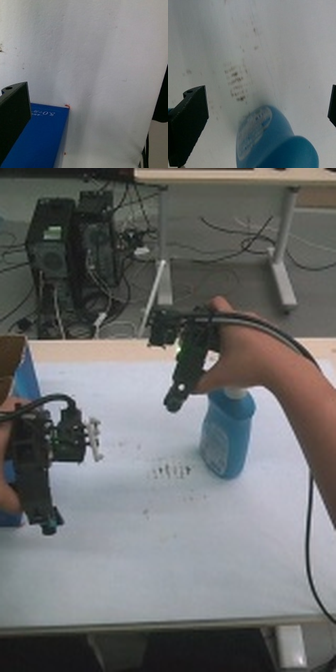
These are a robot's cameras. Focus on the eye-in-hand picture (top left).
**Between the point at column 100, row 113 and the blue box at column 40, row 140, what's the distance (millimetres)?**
119

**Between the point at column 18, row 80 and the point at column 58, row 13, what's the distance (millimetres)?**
122

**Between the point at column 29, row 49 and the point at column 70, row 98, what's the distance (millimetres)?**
101

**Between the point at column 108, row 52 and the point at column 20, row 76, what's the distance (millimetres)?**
145

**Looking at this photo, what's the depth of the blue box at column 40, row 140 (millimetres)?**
174

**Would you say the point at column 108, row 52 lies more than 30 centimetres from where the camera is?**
No.

